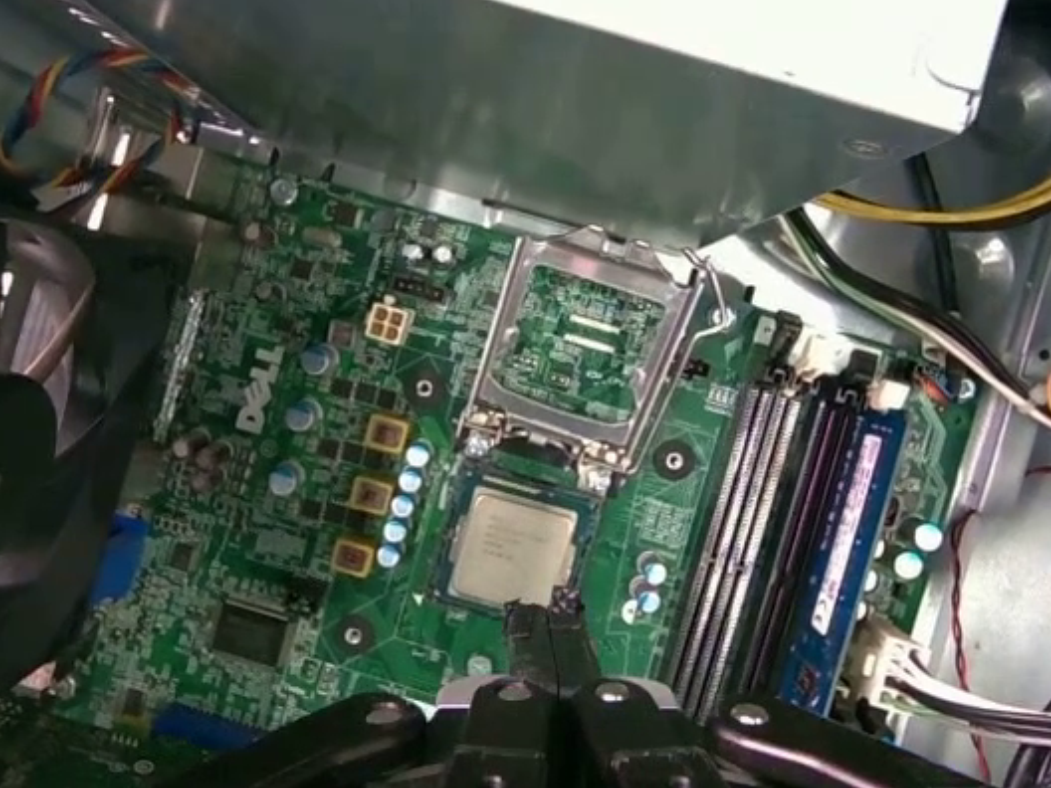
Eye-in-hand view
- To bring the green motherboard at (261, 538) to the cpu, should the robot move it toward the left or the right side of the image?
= right
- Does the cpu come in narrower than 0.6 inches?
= Nope
